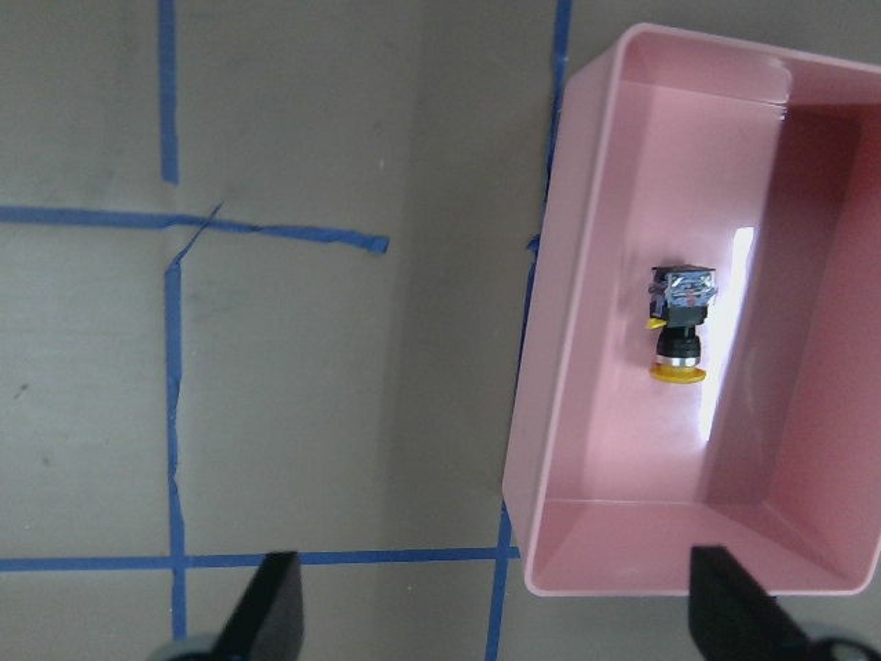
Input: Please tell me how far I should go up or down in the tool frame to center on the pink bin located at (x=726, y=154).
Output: 14.5 centimeters up
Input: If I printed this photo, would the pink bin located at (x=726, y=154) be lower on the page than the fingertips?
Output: No
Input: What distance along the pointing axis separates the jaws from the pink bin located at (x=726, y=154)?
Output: 29.1 centimeters
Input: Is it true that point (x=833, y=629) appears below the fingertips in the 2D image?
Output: Yes
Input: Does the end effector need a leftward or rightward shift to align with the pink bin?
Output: Right
